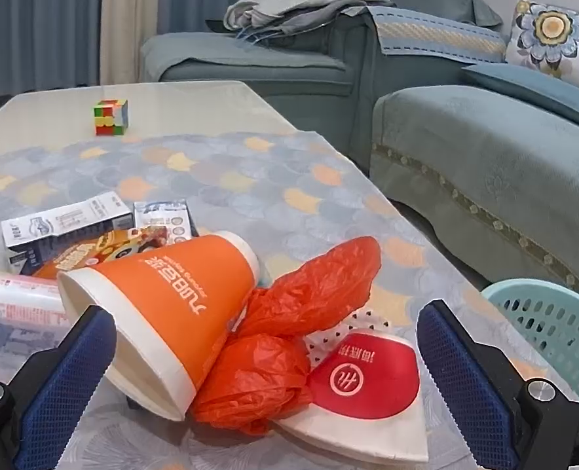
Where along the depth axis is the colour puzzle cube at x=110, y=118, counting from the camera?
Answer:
656 mm
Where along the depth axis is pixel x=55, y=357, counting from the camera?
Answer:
80 mm
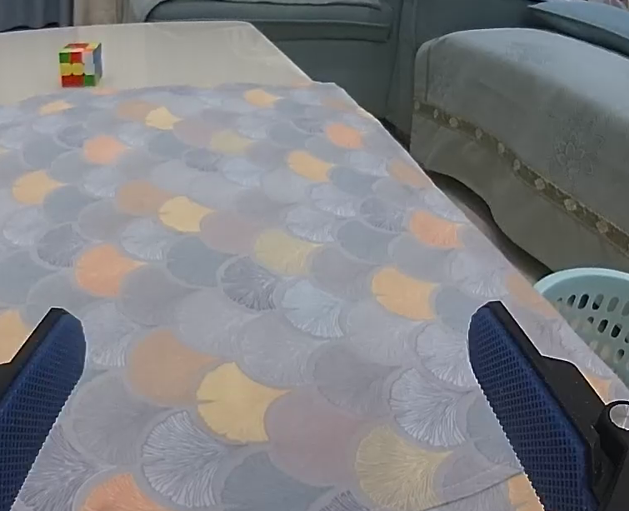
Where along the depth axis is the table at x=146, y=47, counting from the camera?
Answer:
856 mm
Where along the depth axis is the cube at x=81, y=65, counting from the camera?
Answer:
651 mm
